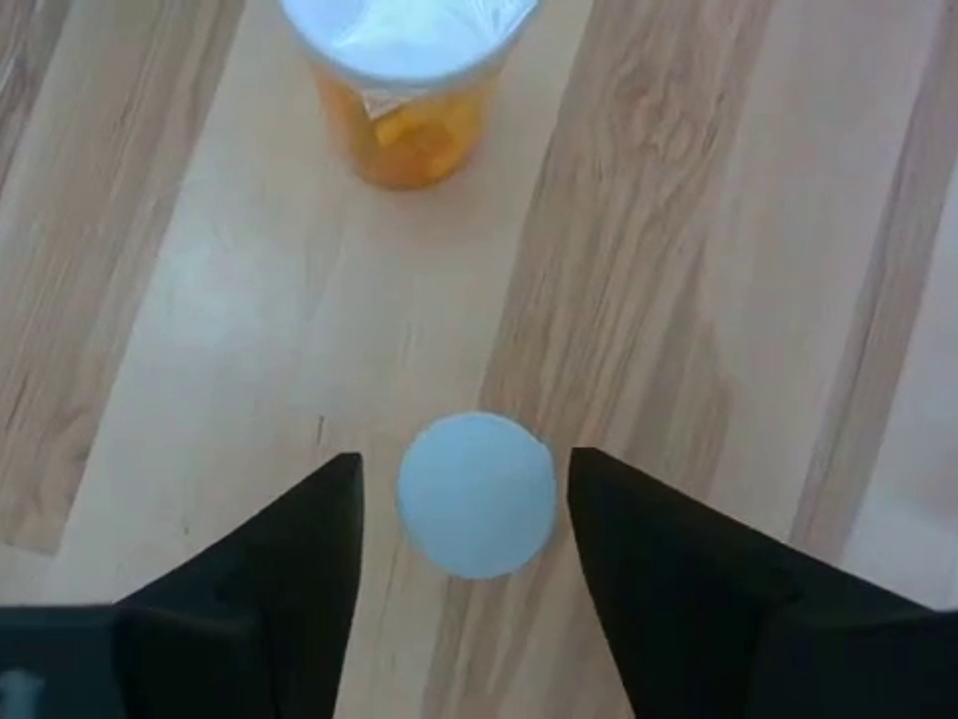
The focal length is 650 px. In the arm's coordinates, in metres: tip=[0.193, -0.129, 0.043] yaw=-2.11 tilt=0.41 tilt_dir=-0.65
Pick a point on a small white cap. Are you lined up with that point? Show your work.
Small white cap: at (474, 482)
Going straight down, the gripper lands at: (462, 479)
Gap right in the picture ~ 0.000 m
Gap up in the picture ~ 0.001 m
Picture right, in the arm's axes = (cos(yaw), sin(yaw)) = (cos(-2.11), sin(-2.11)) = (-0.513, -0.858)
Picture up, in the arm's axes = (-sin(yaw), cos(yaw)) = (0.858, -0.513)
Move = gap right * picture right + gap up * picture up = 0.000 * (-0.513, -0.858) + 0.001 * (0.858, -0.513) = (0.001, -0.001) m
Goal = tip + move = (0.193, -0.129) + (0.001, -0.001) = (0.194, -0.130) m
Length of the move = sqrt(0.001**2 + (-0.001)**2) = 0.001 m
Lined up (within 0.02 m)? 0.001 < 0.02, so yes
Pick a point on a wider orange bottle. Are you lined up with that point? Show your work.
Wider orange bottle: at (404, 52)
Going straight down, the gripper lands at: (462, 479)
Gap right in the picture ~ -0.011 m
Gap up in the picture ~ 0.068 m
Picture right, in the arm's axes = (cos(yaw), sin(yaw)) = (cos(-2.11), sin(-2.11)) = (-0.513, -0.858)
Picture up, in the arm's axes = (-sin(yaw), cos(yaw)) = (0.858, -0.513)
Move = gap right * picture right + gap up * picture up = -0.011 * (-0.513, -0.858) + 0.068 * (0.858, -0.513) = (0.064, -0.025) m
Goal = tip + move = (0.193, -0.129) + (0.064, -0.025) = (0.257, -0.154) m
Length of the move = sqrt(0.064**2 + (-0.025)**2) = 0.069 m
Lined up (within 0.02 m)? 0.069 >= 0.02, so no
